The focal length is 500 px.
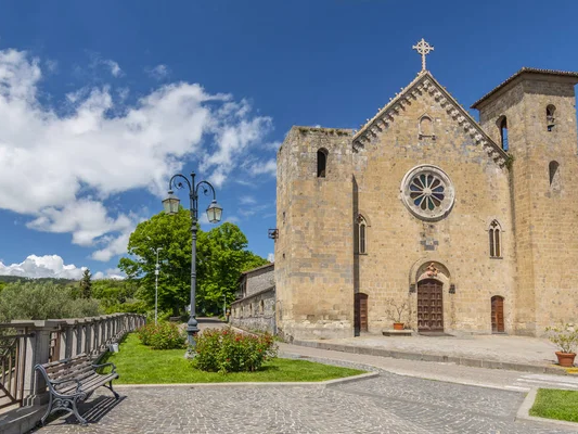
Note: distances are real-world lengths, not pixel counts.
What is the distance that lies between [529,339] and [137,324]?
77.5 feet

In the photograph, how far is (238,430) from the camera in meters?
7.51

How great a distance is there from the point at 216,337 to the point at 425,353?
27.2 feet

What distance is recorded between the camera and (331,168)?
24757mm

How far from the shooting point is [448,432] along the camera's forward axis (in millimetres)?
7793

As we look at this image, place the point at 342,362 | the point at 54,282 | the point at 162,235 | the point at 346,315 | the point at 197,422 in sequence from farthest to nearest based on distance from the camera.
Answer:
1. the point at 162,235
2. the point at 346,315
3. the point at 54,282
4. the point at 342,362
5. the point at 197,422

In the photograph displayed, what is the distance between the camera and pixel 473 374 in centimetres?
1404

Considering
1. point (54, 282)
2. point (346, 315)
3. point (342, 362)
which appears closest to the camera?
point (342, 362)

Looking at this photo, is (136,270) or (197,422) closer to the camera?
(197,422)

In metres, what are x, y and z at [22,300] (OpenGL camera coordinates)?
(-8.44, -2.62, -15.87)

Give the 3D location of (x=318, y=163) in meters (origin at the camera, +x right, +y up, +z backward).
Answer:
(1.50, 2.75, -25.77)

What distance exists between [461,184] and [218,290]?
30.0 metres

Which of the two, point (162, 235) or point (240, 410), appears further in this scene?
point (162, 235)

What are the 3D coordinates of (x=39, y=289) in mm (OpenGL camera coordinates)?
(-8421, -2435, -16941)

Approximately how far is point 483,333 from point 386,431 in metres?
20.9

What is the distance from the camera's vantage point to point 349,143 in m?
25.3

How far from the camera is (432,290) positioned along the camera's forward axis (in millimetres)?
26478

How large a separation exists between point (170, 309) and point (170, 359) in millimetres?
32107

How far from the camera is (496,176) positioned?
28.2 m

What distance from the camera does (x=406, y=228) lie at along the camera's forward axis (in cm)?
2654

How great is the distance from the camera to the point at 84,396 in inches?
309

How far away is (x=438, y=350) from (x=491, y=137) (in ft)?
53.9
